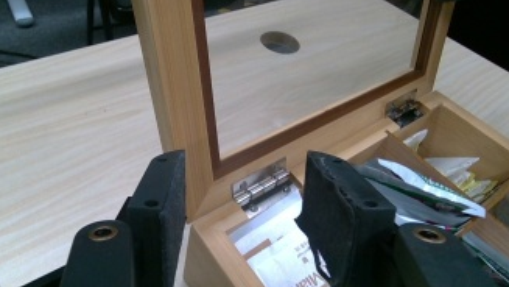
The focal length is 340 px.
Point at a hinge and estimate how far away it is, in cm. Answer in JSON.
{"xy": [260, 189], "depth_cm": 18.3}
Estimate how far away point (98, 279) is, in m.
0.060
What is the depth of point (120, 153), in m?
0.279
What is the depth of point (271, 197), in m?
0.183
